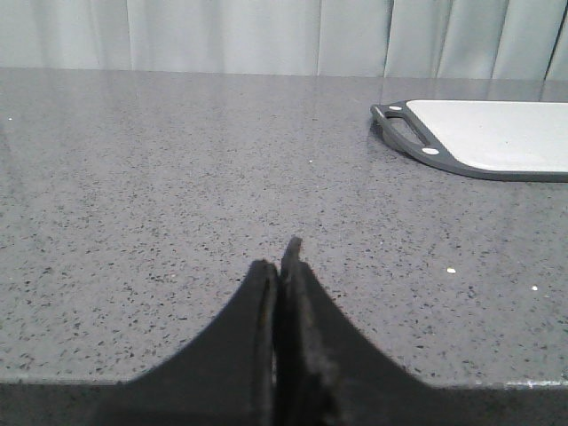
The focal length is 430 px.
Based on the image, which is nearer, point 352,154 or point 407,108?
point 352,154

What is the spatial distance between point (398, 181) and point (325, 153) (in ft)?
0.277

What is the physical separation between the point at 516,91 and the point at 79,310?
2.195ft

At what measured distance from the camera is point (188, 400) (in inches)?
2.26

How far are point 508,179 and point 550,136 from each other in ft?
0.446

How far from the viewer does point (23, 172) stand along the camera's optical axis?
1.184ft

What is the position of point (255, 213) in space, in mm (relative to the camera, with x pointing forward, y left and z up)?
(307, 21, -14)

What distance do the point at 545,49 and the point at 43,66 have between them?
843 millimetres

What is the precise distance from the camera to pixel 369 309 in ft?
0.727

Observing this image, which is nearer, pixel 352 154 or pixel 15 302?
pixel 15 302

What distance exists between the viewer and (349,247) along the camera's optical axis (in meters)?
0.272

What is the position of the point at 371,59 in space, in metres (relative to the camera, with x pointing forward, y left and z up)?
(0.736, -0.146, 0.225)

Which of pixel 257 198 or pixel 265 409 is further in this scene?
pixel 257 198

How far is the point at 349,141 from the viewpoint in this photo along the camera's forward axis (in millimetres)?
448

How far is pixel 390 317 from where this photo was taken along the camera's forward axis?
216 mm

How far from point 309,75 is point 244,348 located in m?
0.710

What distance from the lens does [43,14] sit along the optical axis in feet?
2.309

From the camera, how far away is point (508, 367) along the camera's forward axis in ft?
0.625

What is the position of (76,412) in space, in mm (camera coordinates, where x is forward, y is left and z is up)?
(182, 86, -91)

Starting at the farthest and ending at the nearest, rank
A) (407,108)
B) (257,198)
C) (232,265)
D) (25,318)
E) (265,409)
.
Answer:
1. (407,108)
2. (257,198)
3. (232,265)
4. (25,318)
5. (265,409)

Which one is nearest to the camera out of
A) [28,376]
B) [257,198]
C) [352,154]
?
[28,376]

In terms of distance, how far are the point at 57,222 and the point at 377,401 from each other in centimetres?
28.3

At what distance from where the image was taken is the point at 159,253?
0.856ft
